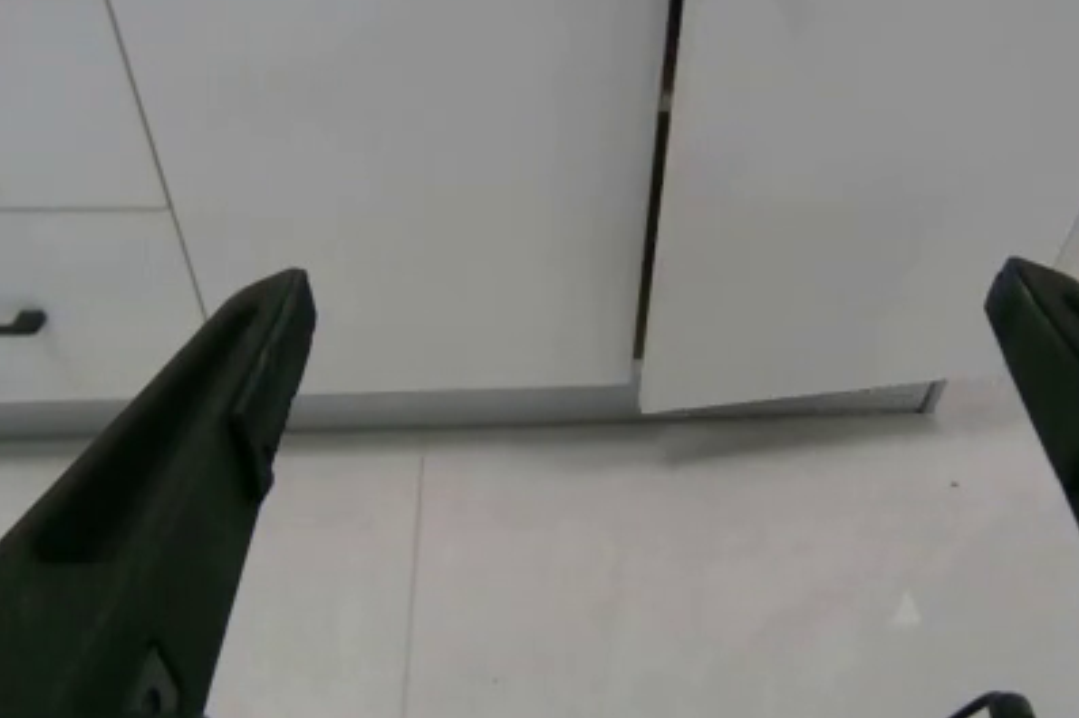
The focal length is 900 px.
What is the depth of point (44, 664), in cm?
7.0
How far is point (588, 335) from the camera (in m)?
0.81
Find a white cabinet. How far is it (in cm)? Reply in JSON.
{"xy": [409, 93], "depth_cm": 65.4}
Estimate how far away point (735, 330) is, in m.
0.82
